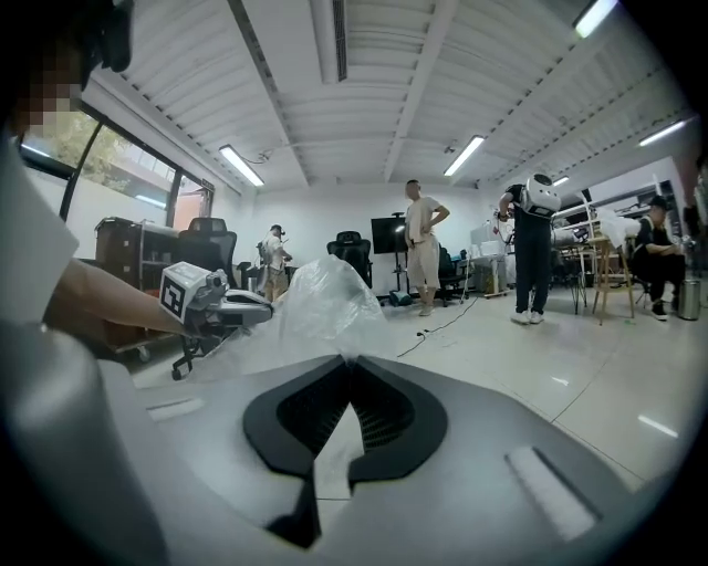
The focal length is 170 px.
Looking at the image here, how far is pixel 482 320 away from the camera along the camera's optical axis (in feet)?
4.882

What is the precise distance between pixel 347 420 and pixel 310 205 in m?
3.867

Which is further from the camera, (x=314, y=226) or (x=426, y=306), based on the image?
(x=314, y=226)

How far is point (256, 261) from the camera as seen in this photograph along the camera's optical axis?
3.355 m

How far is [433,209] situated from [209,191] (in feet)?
13.672

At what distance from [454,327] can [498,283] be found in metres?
2.121

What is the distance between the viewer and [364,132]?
2257mm

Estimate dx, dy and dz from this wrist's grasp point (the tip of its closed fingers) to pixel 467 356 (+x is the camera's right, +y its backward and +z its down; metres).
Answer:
(0.725, -0.773, 0.445)

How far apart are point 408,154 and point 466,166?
1391 mm

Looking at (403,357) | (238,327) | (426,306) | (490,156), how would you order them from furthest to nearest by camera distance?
(490,156) → (426,306) → (403,357) → (238,327)

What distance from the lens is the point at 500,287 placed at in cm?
260.9

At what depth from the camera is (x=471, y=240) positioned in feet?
11.472

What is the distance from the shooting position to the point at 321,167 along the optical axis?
10.374ft

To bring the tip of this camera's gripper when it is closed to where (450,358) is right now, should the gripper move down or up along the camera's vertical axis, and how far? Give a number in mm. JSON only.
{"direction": "down", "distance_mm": 450}

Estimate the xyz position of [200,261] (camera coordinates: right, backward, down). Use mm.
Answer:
(-1272, -1102, -137)

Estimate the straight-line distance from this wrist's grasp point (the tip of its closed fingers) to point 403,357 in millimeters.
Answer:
1075

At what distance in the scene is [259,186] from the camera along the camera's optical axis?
3.372 metres

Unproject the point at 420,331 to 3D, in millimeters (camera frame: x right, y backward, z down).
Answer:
(629, -1462, 499)

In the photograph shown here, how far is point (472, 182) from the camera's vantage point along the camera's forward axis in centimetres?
359.2

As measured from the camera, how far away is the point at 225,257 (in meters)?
1.259

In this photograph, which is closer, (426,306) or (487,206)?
(426,306)

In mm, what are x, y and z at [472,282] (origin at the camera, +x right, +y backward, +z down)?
(2797, -3437, 108)

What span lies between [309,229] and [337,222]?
64.9 centimetres

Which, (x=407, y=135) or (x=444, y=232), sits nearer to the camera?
(x=407, y=135)

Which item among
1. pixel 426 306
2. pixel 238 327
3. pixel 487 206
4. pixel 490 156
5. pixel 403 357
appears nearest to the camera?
pixel 238 327

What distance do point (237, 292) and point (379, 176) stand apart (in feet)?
13.740

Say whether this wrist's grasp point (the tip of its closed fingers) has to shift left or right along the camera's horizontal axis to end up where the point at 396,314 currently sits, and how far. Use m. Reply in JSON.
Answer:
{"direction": "right", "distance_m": 0.594}
